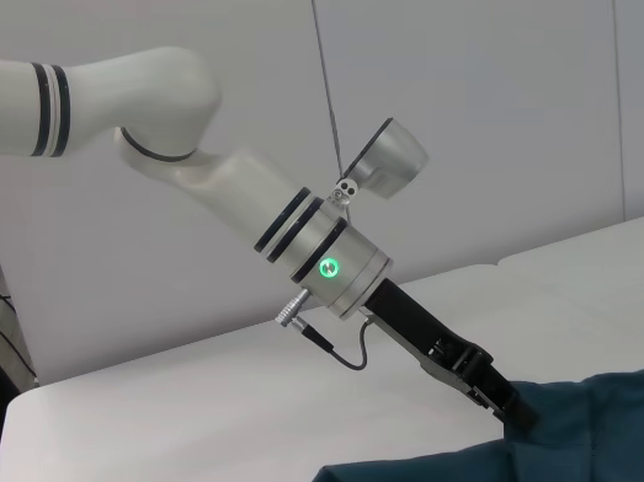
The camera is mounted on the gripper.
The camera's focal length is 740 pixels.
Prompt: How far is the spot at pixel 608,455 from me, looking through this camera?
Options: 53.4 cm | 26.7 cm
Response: 53.4 cm

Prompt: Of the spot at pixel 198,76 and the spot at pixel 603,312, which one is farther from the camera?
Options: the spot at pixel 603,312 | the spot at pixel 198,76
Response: the spot at pixel 603,312

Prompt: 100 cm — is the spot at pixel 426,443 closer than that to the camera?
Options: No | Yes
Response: Yes

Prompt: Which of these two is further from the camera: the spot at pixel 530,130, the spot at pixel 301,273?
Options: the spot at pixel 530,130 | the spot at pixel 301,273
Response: the spot at pixel 530,130

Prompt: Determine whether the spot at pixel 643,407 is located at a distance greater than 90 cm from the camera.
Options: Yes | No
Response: No

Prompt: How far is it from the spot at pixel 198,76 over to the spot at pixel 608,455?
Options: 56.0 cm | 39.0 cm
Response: 39.0 cm

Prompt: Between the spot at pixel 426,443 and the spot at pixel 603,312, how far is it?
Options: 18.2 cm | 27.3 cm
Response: 27.3 cm

